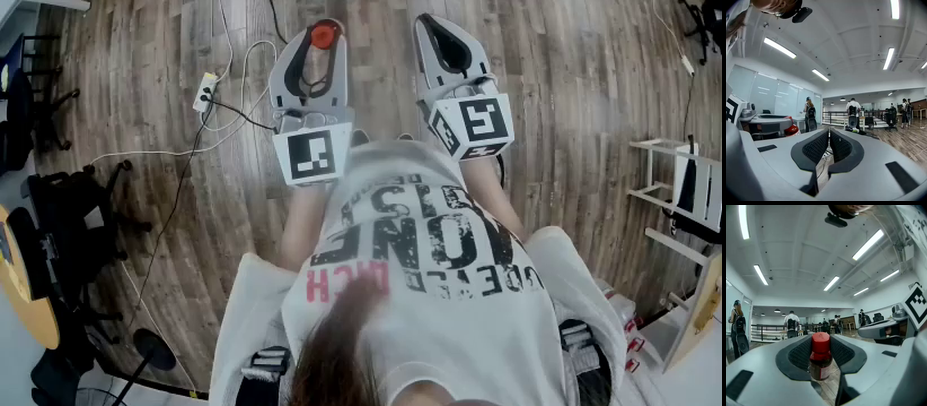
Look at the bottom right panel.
Q1. Ranking the spot at (854, 312) and the spot at (851, 272) by distance from the camera, which comes out farther? Use a full sentence.
A1. Of the pair the spot at (854, 312) and the spot at (851, 272), the one farther out is the spot at (854, 312).

Q2. Ranking the spot at (779, 254) and the spot at (763, 321) by distance from the camera, which comes out farther? Use a full sentence.
A2. Of the pair the spot at (779, 254) and the spot at (763, 321), the one farther out is the spot at (763, 321).

Q3. Ranking the spot at (771, 337) and the spot at (770, 309) by distance from the camera, which comes out farther? Use a full sentence.
A3. Of the pair the spot at (771, 337) and the spot at (770, 309), the one farther out is the spot at (770, 309).

Q4. So how far away from us is the spot at (866, 298) in this picture (m)? Roughly is fine. Use a full sentence.
A4. The range from the camera to the spot at (866, 298) is 5.1 m.

